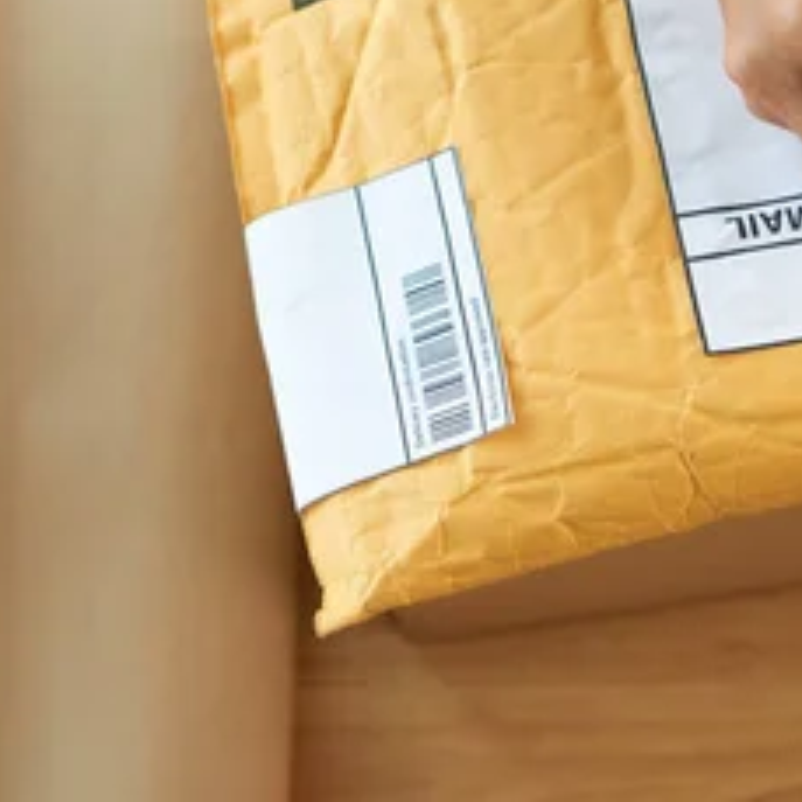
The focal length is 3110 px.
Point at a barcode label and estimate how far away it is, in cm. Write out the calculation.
Position in the image: (376, 327)
Endpoints: (369, 478), (383, 176)
Span in the image = √((383 - 369)² + (478 - 176)²) = 302 px
Actual span ≈ 8.5 cm
Depth = focal length · actual span / span in the image = 3110 · 8.5 / 302 = 87.5 cm
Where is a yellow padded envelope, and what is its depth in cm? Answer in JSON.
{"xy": [684, 236], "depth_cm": 87.1}
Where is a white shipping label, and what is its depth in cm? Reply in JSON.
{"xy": [786, 190], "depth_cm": 87.1}
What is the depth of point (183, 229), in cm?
100.5
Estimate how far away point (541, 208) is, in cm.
88.0
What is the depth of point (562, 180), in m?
0.881
